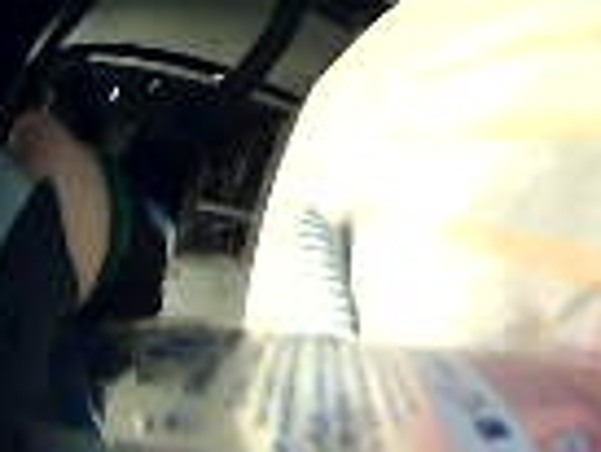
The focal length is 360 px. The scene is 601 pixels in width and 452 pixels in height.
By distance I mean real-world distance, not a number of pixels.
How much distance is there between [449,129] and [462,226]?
8.3cm

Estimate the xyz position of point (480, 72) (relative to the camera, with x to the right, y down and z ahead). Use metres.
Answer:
(0.108, -0.113, 0.222)

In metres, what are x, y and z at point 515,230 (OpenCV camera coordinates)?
(0.097, -0.001, 0.146)

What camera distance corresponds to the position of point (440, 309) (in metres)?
0.182

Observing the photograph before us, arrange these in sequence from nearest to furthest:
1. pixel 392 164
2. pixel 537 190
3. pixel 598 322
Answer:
pixel 598 322 → pixel 537 190 → pixel 392 164

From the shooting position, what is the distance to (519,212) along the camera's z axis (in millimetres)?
146

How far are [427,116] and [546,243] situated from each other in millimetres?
170

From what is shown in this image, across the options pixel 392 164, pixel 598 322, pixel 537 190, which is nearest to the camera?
pixel 598 322

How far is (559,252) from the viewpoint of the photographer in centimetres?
11.8

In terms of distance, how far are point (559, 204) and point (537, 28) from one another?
0.452 ft

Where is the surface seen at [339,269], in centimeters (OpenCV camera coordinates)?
(3.3, 3.6, 30.3)

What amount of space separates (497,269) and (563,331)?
0.160 feet

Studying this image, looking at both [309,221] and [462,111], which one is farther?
[309,221]

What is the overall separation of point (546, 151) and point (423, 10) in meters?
0.352

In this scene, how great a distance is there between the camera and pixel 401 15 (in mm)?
488

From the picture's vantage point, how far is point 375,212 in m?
0.298

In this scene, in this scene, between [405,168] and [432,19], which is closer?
[405,168]

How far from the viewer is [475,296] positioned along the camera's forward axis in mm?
159

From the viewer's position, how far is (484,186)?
0.177 meters

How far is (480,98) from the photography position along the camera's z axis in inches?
8.26

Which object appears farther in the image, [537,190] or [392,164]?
[392,164]

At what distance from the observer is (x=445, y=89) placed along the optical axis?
0.260 metres

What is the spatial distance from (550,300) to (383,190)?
0.629 ft
